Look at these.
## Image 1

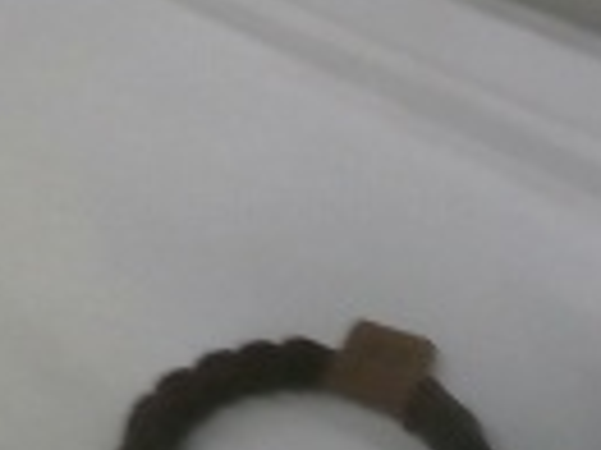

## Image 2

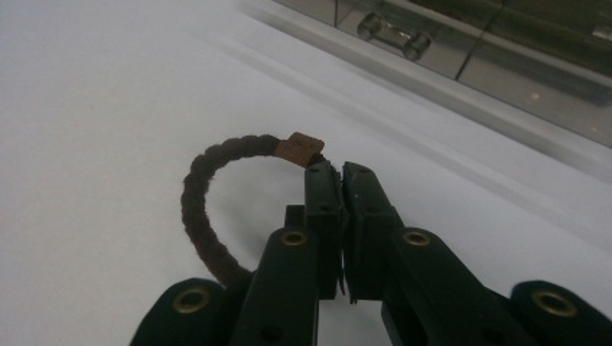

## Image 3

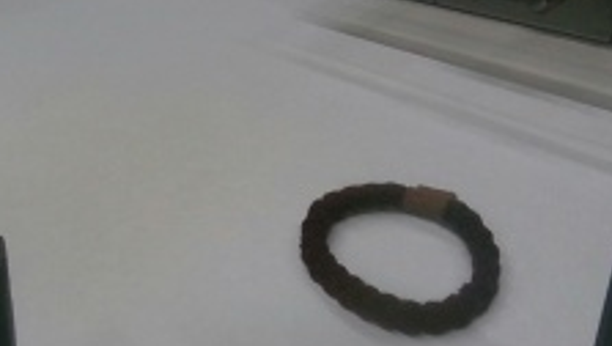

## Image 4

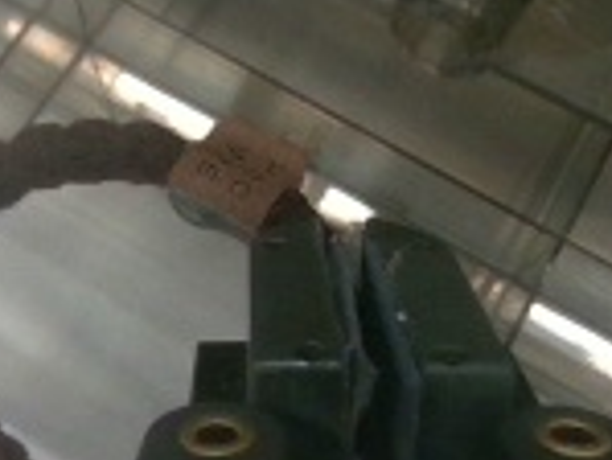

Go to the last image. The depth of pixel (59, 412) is 5.9in.
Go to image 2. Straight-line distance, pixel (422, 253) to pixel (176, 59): 8.3in.
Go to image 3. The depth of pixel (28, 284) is 7.5in.
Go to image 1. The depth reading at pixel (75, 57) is 8.6in.
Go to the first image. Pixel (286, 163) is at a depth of 7.8in.
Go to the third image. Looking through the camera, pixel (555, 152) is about 9.2in away.
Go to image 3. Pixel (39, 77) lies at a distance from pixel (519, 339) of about 10.6in.
